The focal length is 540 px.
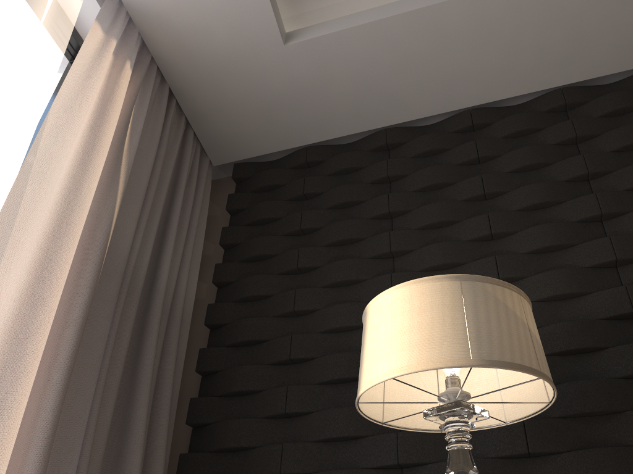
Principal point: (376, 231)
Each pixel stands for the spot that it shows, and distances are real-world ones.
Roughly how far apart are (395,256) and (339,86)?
79cm

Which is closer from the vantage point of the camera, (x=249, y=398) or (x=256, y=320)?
(x=249, y=398)

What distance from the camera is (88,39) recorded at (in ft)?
6.04

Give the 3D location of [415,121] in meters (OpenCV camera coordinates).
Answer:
(0.19, -0.54, 2.66)

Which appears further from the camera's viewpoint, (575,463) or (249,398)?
(249,398)

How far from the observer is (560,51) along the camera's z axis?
2.24m

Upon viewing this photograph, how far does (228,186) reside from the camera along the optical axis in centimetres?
279

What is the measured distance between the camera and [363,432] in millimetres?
1792

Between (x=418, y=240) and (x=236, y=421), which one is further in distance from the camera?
(x=418, y=240)

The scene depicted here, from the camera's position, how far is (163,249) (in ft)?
7.01

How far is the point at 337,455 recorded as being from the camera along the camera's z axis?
1798 mm

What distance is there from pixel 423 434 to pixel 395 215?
0.91 metres

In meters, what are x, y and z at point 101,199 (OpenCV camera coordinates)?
(-0.89, -0.11, 1.75)

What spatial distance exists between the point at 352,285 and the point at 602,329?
0.92 m

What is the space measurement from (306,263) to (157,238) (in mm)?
610

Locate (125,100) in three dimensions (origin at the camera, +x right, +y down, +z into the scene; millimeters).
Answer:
(-939, -490, 2034)

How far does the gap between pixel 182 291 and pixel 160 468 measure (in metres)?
0.69

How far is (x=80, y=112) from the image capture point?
171 centimetres

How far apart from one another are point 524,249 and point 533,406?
761 mm

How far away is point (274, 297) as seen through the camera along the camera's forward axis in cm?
222

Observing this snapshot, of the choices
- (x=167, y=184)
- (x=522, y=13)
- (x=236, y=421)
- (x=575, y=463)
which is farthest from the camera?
(x=167, y=184)

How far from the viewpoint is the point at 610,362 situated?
1.70m

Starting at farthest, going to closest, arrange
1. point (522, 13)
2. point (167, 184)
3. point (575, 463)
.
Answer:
point (167, 184) > point (522, 13) > point (575, 463)
